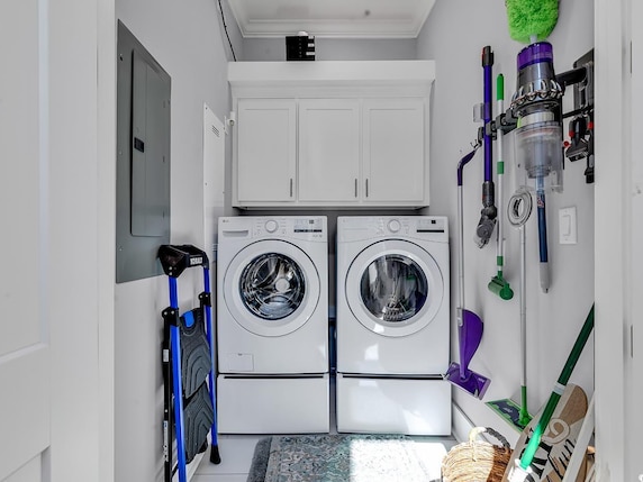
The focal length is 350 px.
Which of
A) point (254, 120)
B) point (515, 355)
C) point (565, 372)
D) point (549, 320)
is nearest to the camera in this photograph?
point (565, 372)

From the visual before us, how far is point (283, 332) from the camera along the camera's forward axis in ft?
6.71

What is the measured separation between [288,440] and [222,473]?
40 centimetres

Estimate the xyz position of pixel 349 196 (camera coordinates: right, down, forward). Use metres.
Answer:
(0.20, -0.34, 2.66)

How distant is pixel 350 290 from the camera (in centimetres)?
208

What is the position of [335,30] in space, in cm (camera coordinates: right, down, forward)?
(11, -174, 294)

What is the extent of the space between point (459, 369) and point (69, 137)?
1944 mm

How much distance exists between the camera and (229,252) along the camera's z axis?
2.08 meters

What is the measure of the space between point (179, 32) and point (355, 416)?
2173 millimetres

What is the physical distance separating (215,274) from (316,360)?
0.80 meters

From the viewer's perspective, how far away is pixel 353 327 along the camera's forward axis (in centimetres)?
210

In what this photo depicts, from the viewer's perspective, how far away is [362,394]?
6.83 feet

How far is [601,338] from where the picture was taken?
83 cm

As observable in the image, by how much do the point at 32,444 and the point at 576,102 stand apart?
4.77 feet

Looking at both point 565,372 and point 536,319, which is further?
point 536,319

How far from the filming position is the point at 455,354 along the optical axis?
2127 millimetres

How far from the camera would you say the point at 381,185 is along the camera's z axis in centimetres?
266

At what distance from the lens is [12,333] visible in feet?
1.53

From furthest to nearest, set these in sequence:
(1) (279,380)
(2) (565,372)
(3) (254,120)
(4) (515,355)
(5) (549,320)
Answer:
1. (3) (254,120)
2. (1) (279,380)
3. (4) (515,355)
4. (5) (549,320)
5. (2) (565,372)

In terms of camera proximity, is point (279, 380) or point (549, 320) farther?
point (279, 380)

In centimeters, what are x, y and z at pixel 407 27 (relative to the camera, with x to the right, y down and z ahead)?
(70, -175, 293)

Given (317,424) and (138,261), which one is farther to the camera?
(317,424)

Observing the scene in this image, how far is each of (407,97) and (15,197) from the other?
2602 mm
